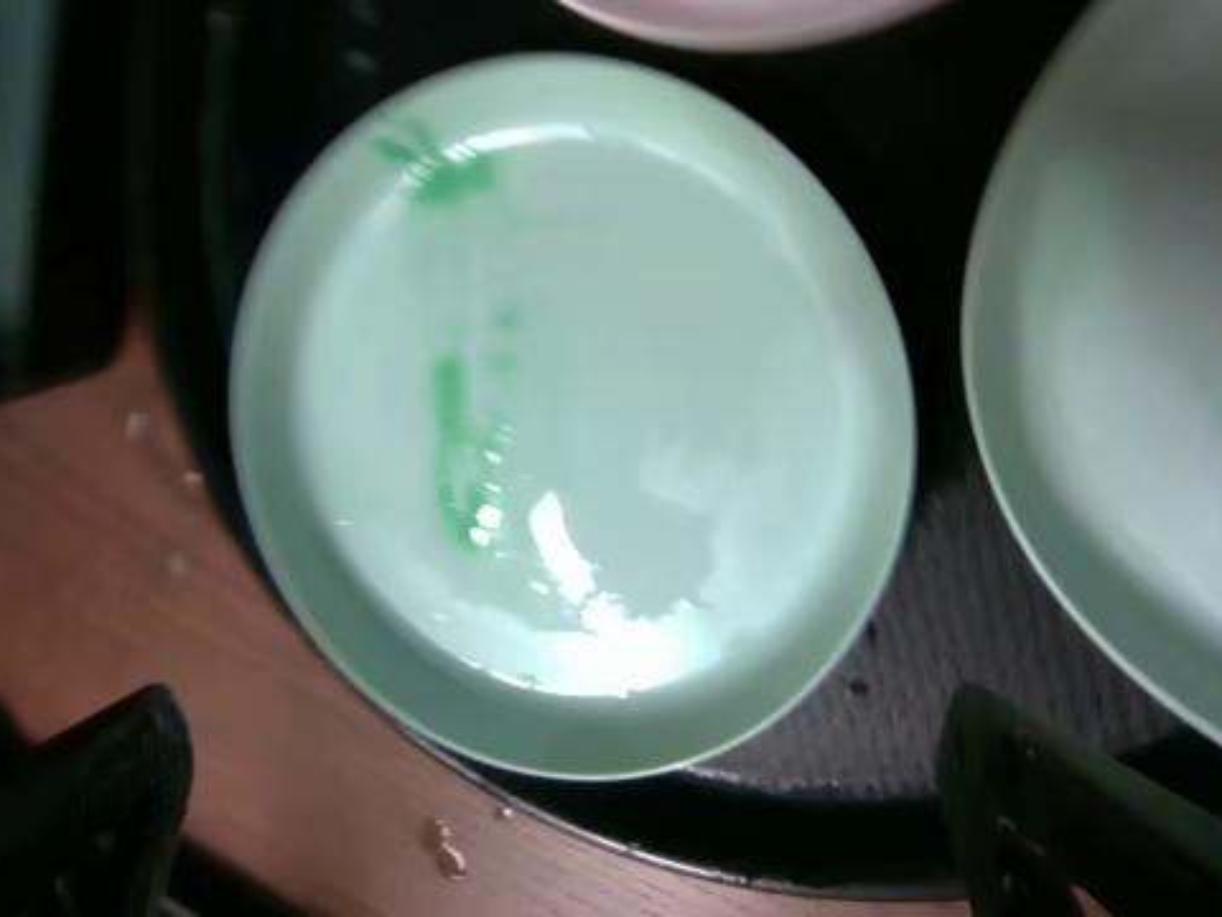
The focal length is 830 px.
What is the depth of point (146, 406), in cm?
28.9
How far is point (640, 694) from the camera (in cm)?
23.5
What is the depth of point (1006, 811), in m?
0.081
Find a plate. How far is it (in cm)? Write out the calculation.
Location: (571, 403)
Endpoints: (318, 164), (825, 672)
Apparent span = √((825 - 318)² + (672 - 164)²) = 718 px
Physical span ≈ 19.2 cm
Depth = focal length × physical span / apparent span = 830 × 19.2 / 718 = 22.2 cm
